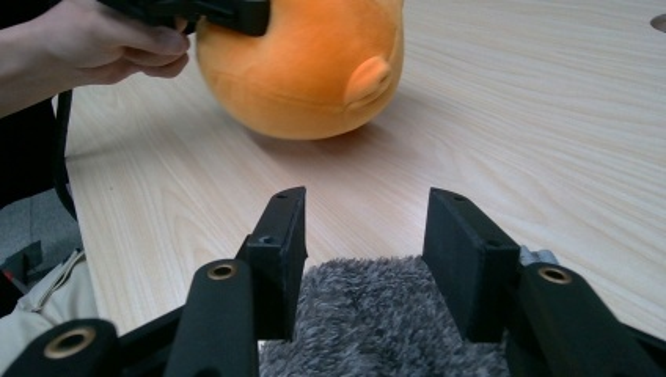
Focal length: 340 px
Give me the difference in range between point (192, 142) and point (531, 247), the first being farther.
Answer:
About 14.3 centimetres.
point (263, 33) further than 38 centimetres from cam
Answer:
No.
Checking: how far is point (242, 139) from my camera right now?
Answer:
About 31.7 centimetres.
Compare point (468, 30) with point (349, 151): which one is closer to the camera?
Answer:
Point (349, 151).
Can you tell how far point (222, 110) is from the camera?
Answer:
About 36.1 centimetres.
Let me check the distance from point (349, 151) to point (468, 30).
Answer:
About 22.8 centimetres.
